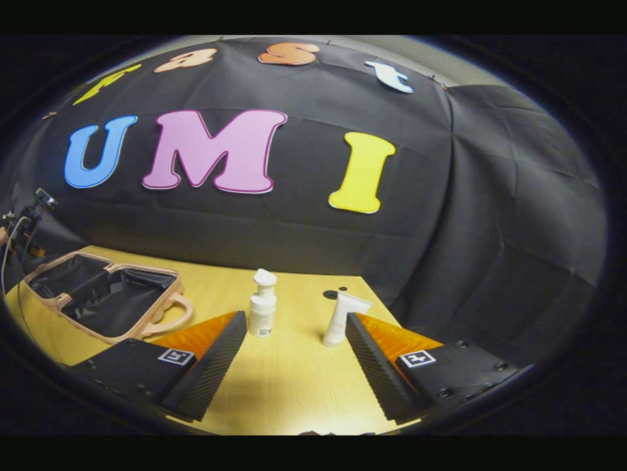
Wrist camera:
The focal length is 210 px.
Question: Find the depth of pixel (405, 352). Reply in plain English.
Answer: About 3.4 inches.

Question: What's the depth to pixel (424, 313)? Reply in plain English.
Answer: 26.8 inches.

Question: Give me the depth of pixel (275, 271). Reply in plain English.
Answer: Depth: 24.8 inches.

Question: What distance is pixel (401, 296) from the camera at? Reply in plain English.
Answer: It's roughly 30.8 inches from the lens.

